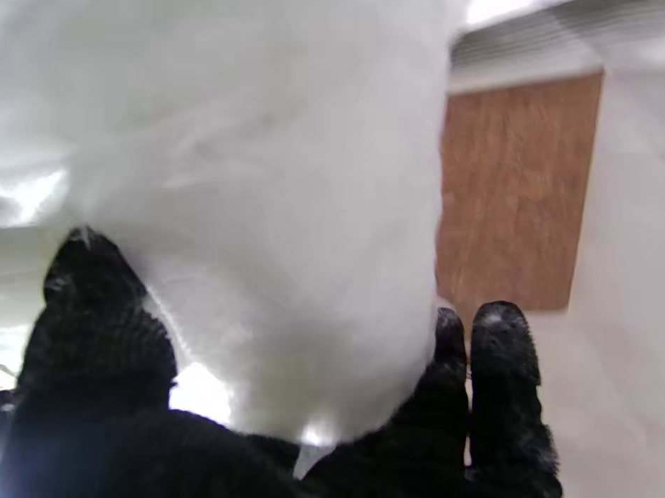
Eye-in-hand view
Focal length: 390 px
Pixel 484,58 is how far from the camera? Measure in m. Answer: 0.440 m
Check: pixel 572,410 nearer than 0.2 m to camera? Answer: no
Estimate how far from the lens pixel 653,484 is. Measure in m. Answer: 0.336 m
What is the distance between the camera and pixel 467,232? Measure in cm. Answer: 45.7 cm
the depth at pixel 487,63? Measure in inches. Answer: 17.3 in
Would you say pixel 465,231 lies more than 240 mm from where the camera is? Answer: yes
